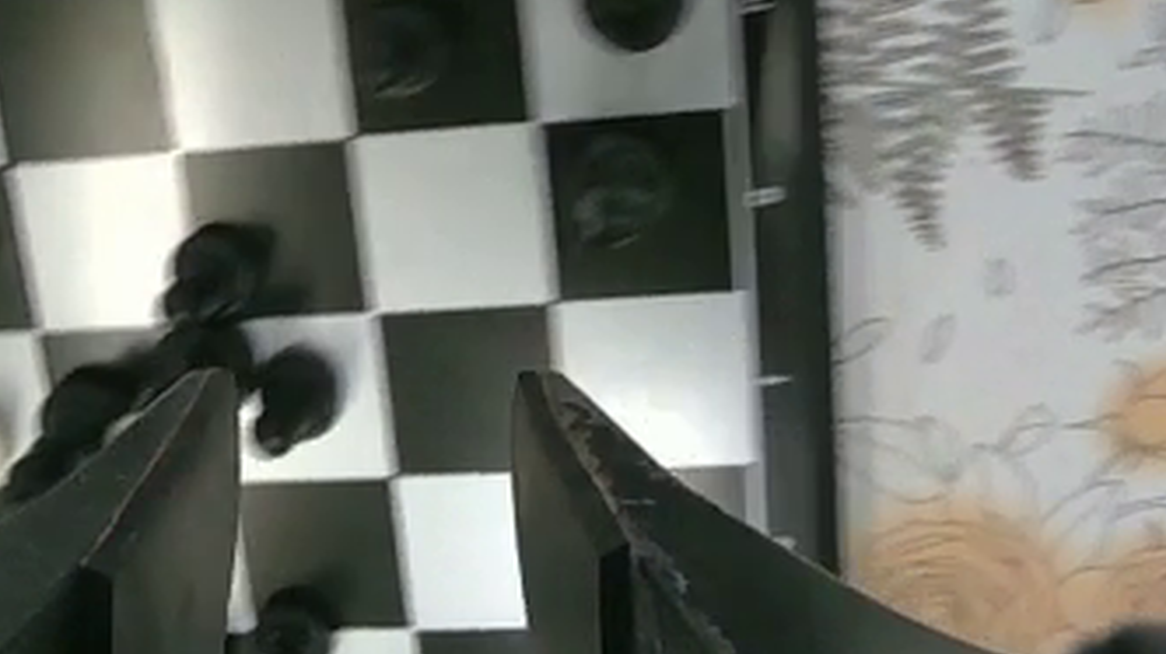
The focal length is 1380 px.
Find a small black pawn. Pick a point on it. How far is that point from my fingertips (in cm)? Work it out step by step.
Where the fingertips would meet: at (365, 414), depth ≈ 14.9 cm
Small black pawn: at (292, 375), depth ≈ 24.3 cm
Forward = object depth − fingertip depth = 24.3 − 14.9 = 9.4 cm
Right of the fingertips ≈ -1.4 cm
Down from the fingertips ≈ 0.5 cm
Total distance = √(forward² + right² + down²) = √(9.4² + (-1.4)² + 0.5²) = 9.5 cm
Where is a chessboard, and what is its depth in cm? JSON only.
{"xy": [61, 82], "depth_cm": 24.1}
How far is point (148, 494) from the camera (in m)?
0.106
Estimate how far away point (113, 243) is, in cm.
24.7
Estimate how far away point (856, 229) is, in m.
0.240
